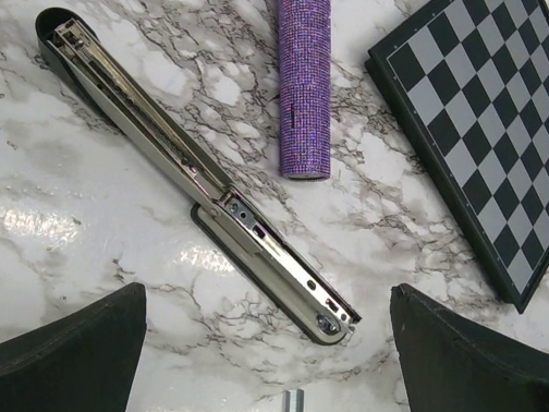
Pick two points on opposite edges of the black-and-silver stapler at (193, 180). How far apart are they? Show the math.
Actual size ≈ 29.4 cm
Edges: (39, 15), (343, 339)
Size in pixels = √((343 − 39)² + (339 − 15)²) = 444 px
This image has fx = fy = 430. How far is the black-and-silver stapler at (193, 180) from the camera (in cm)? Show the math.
Distance from the camera = focal length × actual size ÷ size in pixels = 430 × 29.4 ÷ 444 = 28.5 cm
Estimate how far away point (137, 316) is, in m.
0.140
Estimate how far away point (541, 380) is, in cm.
6.5
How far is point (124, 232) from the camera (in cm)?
27.0
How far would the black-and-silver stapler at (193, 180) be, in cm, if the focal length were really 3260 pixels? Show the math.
Distance from the camera = focal length × actual size ÷ size in pixels = 3260 × 29.4 ÷ 444 = 215.9 cm
